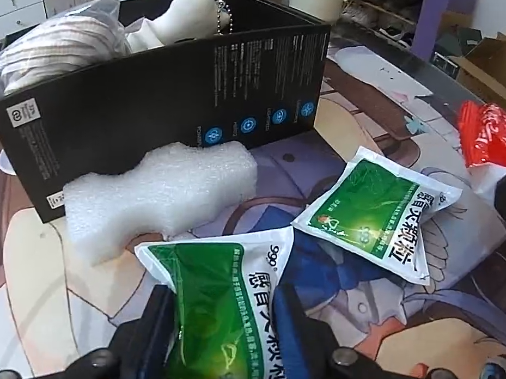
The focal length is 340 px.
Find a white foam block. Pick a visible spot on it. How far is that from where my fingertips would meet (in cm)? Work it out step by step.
Where the fingertips would meet: at (224, 294), depth ≈ 13.1 cm
White foam block: at (162, 200), depth ≈ 14.4 cm
Ahead = object depth - fingertip depth = 14.4 - 13.1 = 1.3 cm
Right of the fingertips ≈ -2.7 cm
Down from the fingertips ≈ -3.8 cm
Distance = √(ahead² + right² + down²) = √(1.3² + (-2.7)² + (-3.8)²) = 4.8 cm
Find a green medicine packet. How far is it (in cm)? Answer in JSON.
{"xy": [221, 319], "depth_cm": 11.2}
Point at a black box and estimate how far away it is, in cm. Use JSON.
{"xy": [172, 107], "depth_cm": 15.2}
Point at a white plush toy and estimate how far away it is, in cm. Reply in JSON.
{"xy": [183, 14], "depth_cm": 19.2}
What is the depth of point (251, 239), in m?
0.144
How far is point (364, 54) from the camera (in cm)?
31.8
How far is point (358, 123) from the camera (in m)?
0.222
